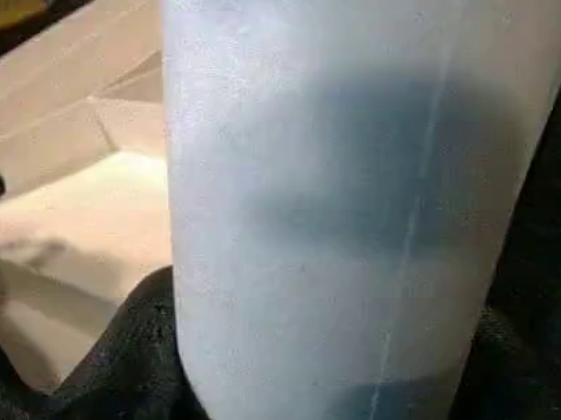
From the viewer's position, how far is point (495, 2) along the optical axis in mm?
46

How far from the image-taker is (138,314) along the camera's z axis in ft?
0.25

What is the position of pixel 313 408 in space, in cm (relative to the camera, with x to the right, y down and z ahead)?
(0.4, 2.2, 6.0)

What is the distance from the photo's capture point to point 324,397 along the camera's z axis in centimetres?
5.9

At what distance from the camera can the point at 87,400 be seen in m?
0.06

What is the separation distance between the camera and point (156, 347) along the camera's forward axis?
0.230 feet

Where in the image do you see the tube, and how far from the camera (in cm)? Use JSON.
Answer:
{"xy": [323, 254], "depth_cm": 5.3}

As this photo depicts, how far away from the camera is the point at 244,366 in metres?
0.06

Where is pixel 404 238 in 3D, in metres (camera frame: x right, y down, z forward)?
(0.012, 0.003, 0.052)

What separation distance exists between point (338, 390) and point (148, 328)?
0.03m

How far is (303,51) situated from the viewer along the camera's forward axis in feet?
0.15

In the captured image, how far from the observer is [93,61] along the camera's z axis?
0.42 meters

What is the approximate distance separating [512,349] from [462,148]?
1.42 inches

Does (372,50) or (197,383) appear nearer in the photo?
(372,50)

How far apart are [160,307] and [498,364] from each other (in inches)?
1.84

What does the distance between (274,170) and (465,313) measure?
0.090 feet
